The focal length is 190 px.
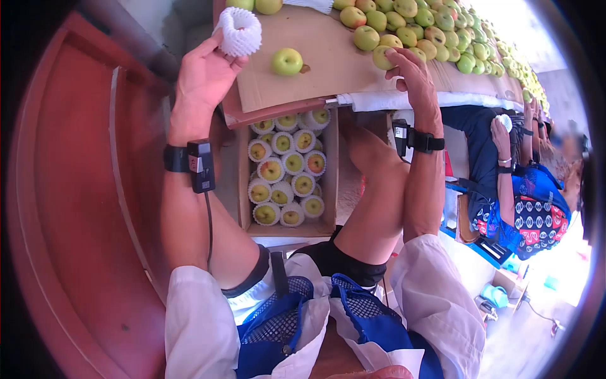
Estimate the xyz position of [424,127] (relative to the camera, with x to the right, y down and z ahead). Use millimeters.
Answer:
(211, -118, 268)

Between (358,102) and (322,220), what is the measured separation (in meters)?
0.404

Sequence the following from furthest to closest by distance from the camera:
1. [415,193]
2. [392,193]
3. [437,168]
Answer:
[392,193] > [415,193] > [437,168]

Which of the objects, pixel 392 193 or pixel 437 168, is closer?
pixel 437 168

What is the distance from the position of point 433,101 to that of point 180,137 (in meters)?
0.385

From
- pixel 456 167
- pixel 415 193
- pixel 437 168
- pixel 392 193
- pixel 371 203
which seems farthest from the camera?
pixel 456 167

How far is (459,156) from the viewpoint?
62.7 centimetres

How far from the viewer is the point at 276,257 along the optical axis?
0.494 meters

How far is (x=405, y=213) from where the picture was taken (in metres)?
0.343

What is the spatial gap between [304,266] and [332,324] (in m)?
0.200

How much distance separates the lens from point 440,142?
26.1cm

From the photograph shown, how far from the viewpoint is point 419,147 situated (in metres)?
0.288

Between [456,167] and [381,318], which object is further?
[456,167]

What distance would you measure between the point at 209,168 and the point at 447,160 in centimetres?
96.7

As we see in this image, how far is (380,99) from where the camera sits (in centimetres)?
34.4

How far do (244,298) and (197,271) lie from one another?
0.590 ft

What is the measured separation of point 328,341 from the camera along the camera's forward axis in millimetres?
238

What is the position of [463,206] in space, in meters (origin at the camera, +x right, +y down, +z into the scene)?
(0.693, 0.044, 0.611)

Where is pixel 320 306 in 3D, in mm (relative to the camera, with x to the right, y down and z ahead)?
(28, 162, 251)

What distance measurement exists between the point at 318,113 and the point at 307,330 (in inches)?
20.89

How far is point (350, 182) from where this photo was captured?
0.794 metres

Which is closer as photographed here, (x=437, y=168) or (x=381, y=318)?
(x=381, y=318)

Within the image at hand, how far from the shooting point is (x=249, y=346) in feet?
0.718
